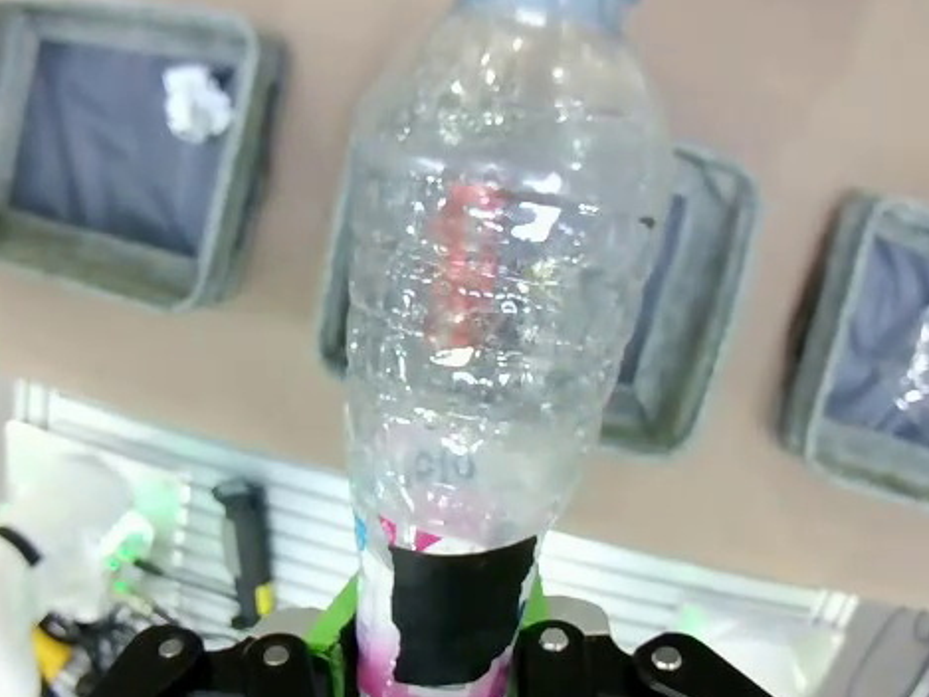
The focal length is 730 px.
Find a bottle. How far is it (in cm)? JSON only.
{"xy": [508, 191], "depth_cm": 8.2}
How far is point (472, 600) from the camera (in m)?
0.099
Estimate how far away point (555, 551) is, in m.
0.769
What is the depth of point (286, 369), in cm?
60.4
